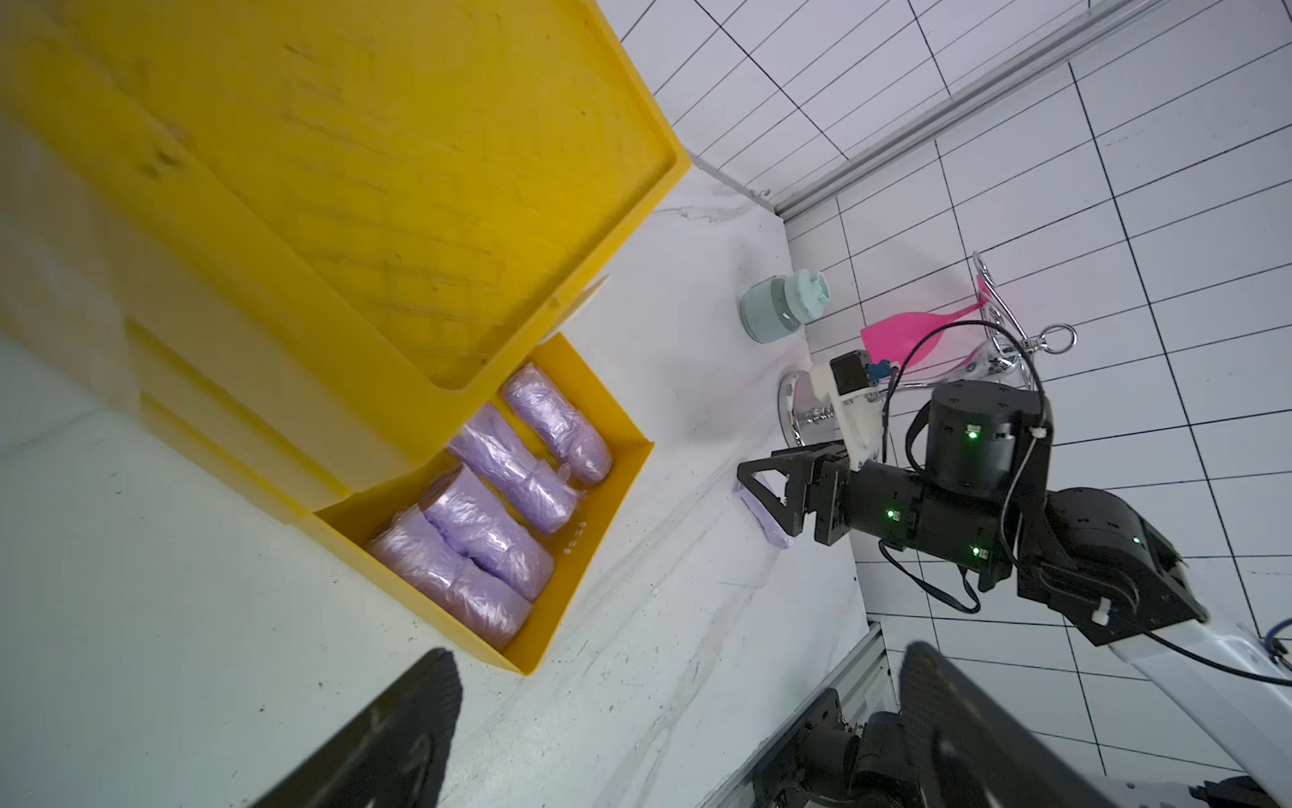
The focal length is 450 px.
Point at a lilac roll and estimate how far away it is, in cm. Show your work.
Pixel: (410, 548)
Edge pixels: (390, 527), (516, 634)
Size in the image = √((516 − 390)² + (634 − 527)²) = 165 px
Actual size ≈ 10.2 cm
Depth = focal length × actual size / size in the image = 450 × 10.2 / 165 = 27.8 cm
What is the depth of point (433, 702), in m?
0.09
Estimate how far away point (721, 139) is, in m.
0.67
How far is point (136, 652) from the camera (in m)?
0.21
